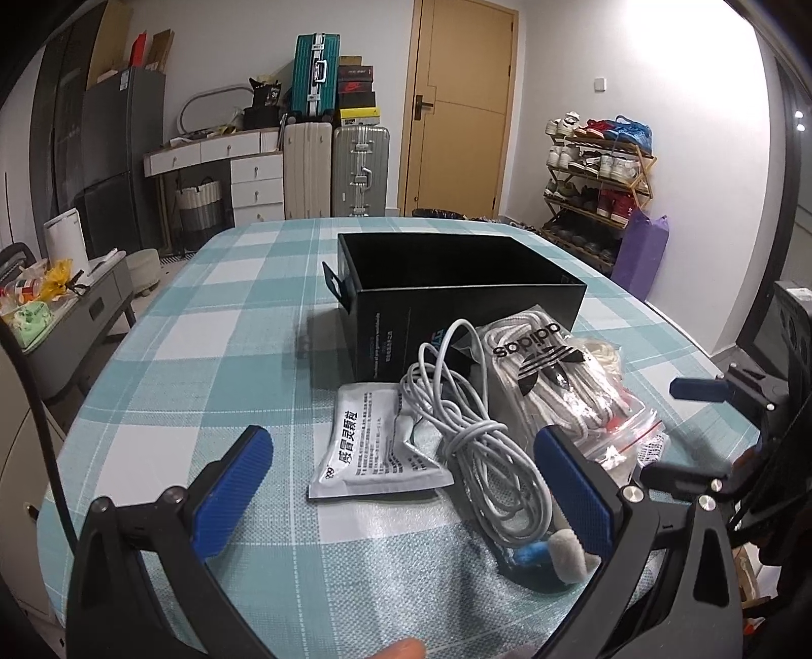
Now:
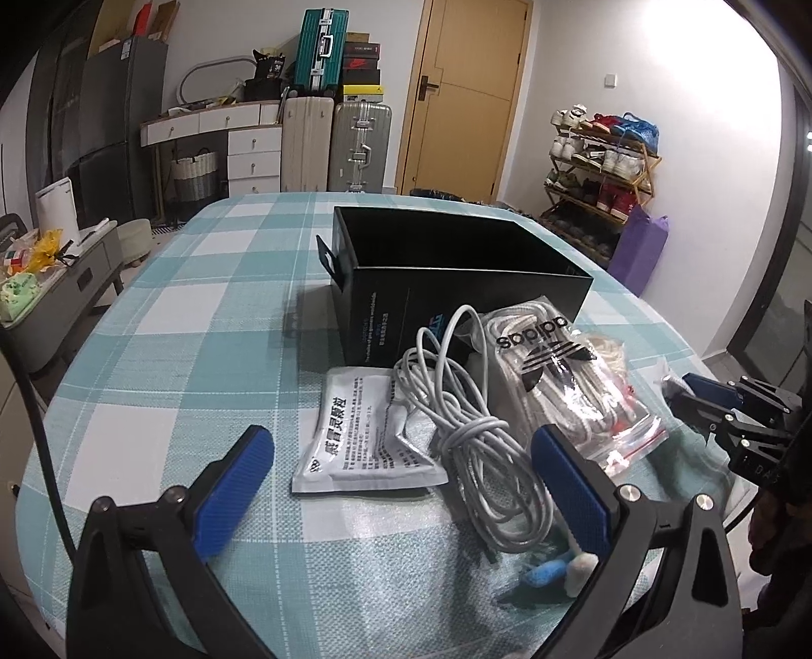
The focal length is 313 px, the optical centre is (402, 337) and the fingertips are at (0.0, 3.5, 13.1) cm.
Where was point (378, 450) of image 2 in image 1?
[388, 457]
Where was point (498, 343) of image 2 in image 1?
[494, 353]
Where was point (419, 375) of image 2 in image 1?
[423, 387]
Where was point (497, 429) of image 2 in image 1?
[496, 431]
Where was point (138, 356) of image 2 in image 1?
[157, 380]
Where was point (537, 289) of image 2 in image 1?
[531, 299]
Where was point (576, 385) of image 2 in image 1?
[571, 385]
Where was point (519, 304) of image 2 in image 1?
[514, 314]
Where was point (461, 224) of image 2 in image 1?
[460, 243]
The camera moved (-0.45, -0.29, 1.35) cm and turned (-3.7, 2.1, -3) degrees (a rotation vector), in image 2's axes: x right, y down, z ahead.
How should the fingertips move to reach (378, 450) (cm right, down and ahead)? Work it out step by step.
Match in image 1: (388, 457)
Lens distortion: too large to triangulate
Depth ≈ 14.2 cm
Right of the camera ≈ -1.1 cm
Down from the camera ≈ 5.4 cm
Offset = (right, down, depth) - fingertips = (-1.1, 5.4, 14.2) - (0.0, 3.5, 13.1) = (-1.1, 1.9, 1.1) cm
Between the fingers? no
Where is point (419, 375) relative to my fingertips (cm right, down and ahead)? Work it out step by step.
Match in image 1: (423, 387)
Lens distortion: small
With the camera's turn undone = (423, 387) rotated by (3.7, -2.1, 3) degrees = (409, 367)
Parallax in x = 409 - 419 = -10 px
Pixels from centre = 409 - 402 = 7 px
Depth = (focal length · move right - pixels from centre · move ahead) / parallax = (313 · (-0.45) - 7 · 1.35) / (-10) = (-140.85 - 9.45) / (-10) = -150.3 / (-10) = 15.0 cm
Right of the camera = (x - centre x) · depth / focal length = (419 - 402) · 15.0 / 313 = 0.8 cm
Down from the camera = (y - centre y) · depth / focal length = (375 - 337) · 15.0 / 313 = 1.8 cm
Offset = (right, down, depth) - fingertips = (0.8, 1.8, 15.0) - (0.0, 3.5, 13.1) = (0.8, -1.7, 1.9) cm
Between the fingers? no
